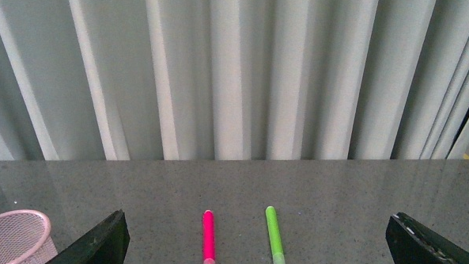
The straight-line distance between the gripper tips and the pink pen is 34.7 cm.
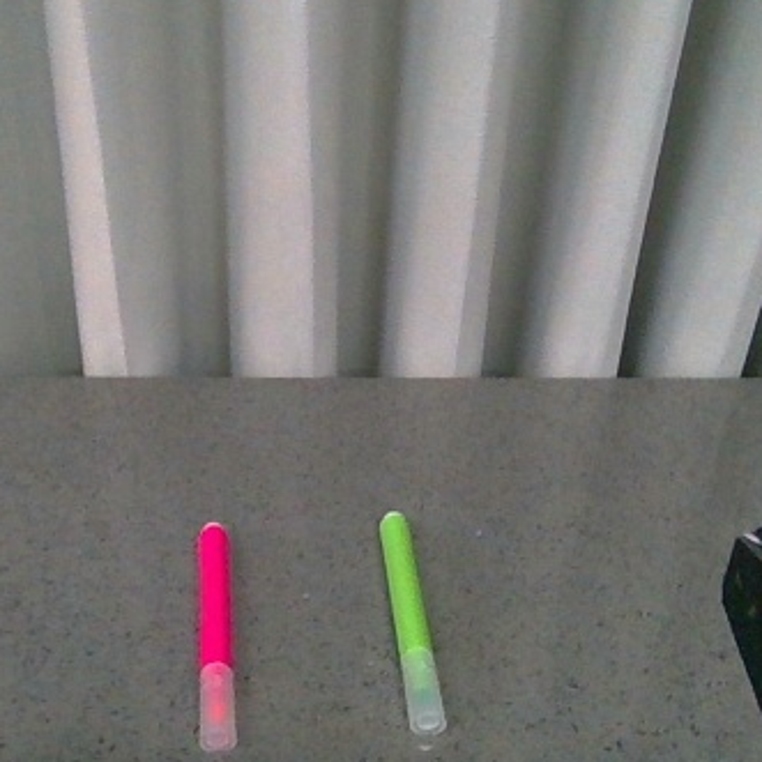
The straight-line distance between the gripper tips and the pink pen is 37.6 cm.
